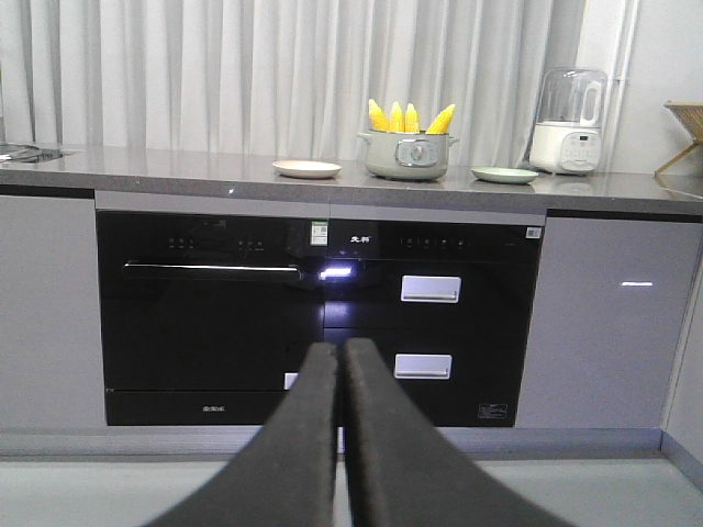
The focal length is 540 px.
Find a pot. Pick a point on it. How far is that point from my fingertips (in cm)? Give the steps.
Where the fingertips would meet: pixel (341, 377), depth: about 12.0 cm
Pot: pixel (399, 154), depth: about 148.5 cm
Ahead = object depth - fingertip depth = 148.5 - 12.0 = 136.5 cm
Right of the fingertips: about 16.2 cm
Down from the fingertips: about -26.8 cm
Distance = sqrt(ahead^2 + right^2 + down^2) = sqrt(136.5^2 + 16.2^2 + (-26.8)^2) = 140.0 cm
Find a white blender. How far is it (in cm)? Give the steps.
Location: (567, 123)
Edge pixels: (564, 172), (572, 68)
Apparent span = sqrt((572 - 564)^2 + (172 - 68)^2) = 104 px
Physical span: about 35.3 cm
Depth = focal length * physical span / apparent span = 540 * 35.3 / 104 = 183.3 cm
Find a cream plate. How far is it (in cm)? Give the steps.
Location: (293, 169)
Edge pixels: (276, 169), (339, 169)
Apparent span = 339 - 276 = 63 px
Physical span: about 17.4 cm
Depth = focal length * physical span / apparent span = 540 * 17.4 / 63 = 149.1 cm
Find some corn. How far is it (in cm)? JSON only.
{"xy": [441, 125], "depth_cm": 157.7}
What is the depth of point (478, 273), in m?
1.502
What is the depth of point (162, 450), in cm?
155.7
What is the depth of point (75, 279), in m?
1.387
